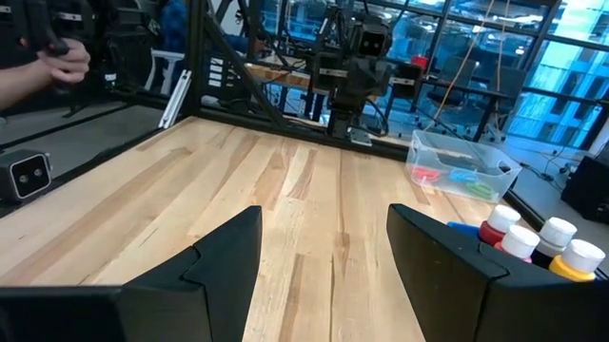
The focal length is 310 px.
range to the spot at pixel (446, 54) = 3.6 m
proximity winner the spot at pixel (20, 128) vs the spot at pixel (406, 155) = The spot at pixel (406, 155)
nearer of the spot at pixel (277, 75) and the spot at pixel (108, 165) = The spot at pixel (108, 165)
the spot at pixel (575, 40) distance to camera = 3.5 m
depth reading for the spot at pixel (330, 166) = 0.6 m
